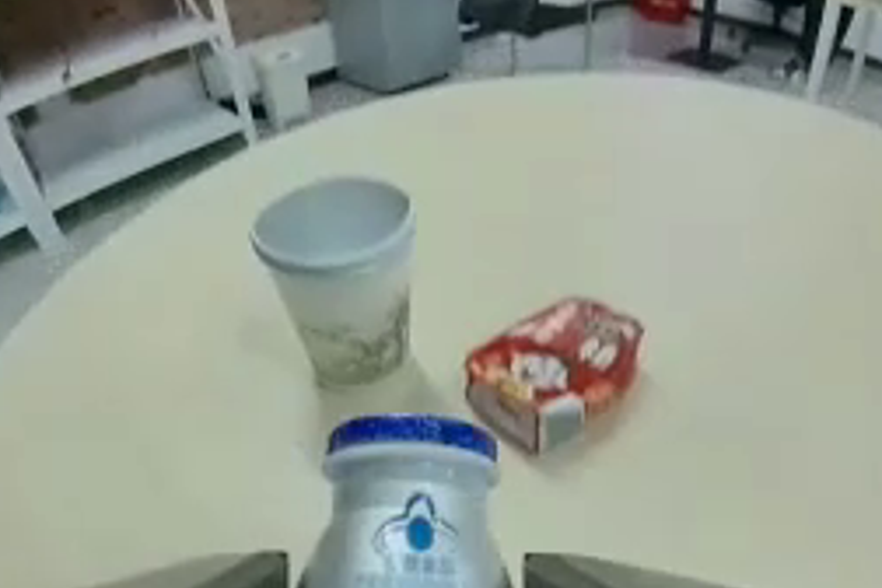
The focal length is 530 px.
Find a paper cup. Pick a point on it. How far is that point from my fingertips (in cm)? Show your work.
Where the fingertips would meet: pixel (371, 548), depth ≈ 10.7 cm
Paper cup: pixel (341, 271), depth ≈ 24.0 cm
Forward = object depth − fingertip depth = 24.0 − 10.7 = 13.3 cm
Right of the fingertips ≈ -2.2 cm
Down from the fingertips ≈ -6.6 cm
Straight-line distance = √(forward² + right² + down²) = √(13.3² + (-2.2)² + (-6.6)²) = 15.0 cm
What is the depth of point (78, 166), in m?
2.15
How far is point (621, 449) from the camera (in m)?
0.24
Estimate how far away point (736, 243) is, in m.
0.34
